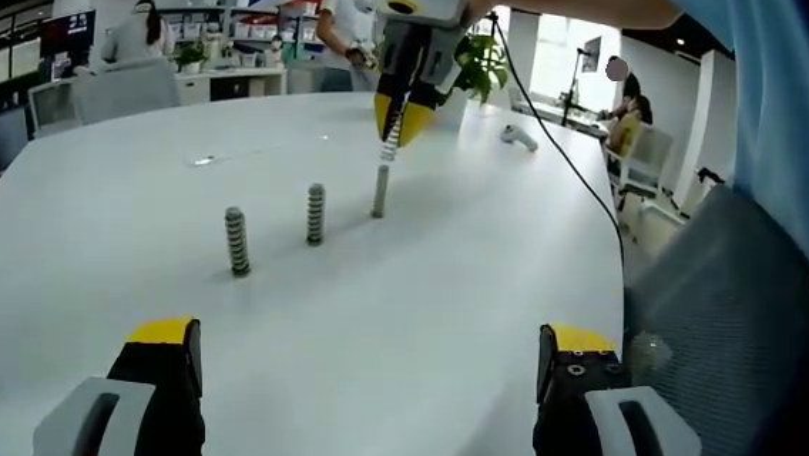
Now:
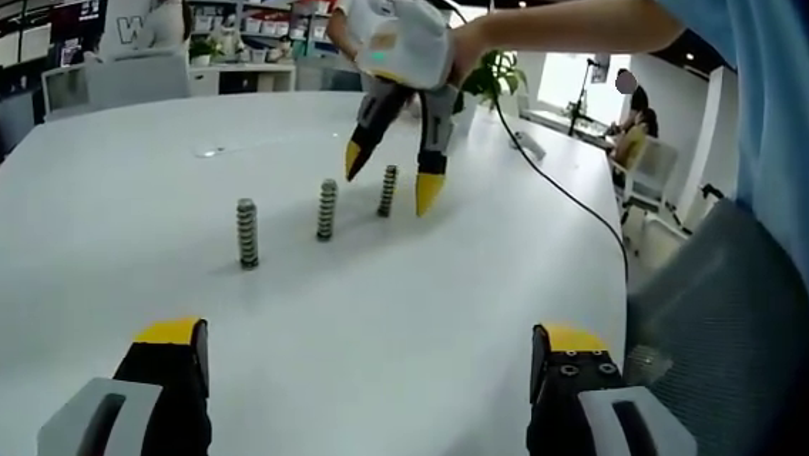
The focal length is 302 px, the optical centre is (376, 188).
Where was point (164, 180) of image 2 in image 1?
[156, 191]
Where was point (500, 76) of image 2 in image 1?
[489, 69]
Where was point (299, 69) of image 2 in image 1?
[290, 71]
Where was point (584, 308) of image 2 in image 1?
[582, 302]
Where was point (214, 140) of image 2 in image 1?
[206, 148]
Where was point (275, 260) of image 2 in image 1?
[267, 266]
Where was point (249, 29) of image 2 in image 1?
[238, 33]
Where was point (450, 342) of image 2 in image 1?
[446, 343]
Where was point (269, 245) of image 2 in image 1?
[260, 252]
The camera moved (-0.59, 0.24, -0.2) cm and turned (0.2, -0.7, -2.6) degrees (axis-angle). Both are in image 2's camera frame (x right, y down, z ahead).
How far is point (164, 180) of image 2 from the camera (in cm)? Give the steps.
In image 1: (156, 191)
Lens distortion: too large to triangulate
Estimated depth: about 32.7 cm
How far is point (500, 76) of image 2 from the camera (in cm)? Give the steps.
In image 1: (489, 69)
Lens distortion: too large to triangulate
Estimated depth: about 78.6 cm
